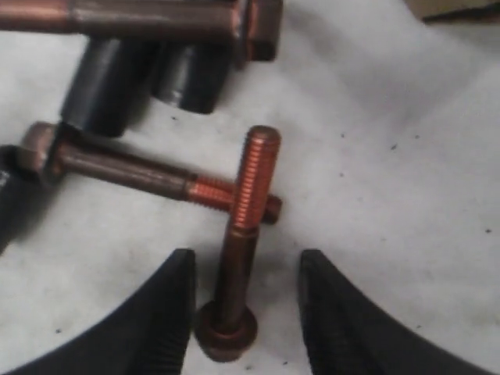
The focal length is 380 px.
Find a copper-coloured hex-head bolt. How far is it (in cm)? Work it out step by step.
Pixel: (245, 23)
Edge pixels: (48, 32), (279, 32)
Size in pixels = 279 - 48 = 231 px
Real size ≈ 5.6 cm
Distance from the camera = focal length · real size / size in pixels = 380 · 5.6 / 231 = 9.2 cm
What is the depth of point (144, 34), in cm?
9.2
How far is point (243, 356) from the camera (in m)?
0.141
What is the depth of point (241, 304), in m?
0.122
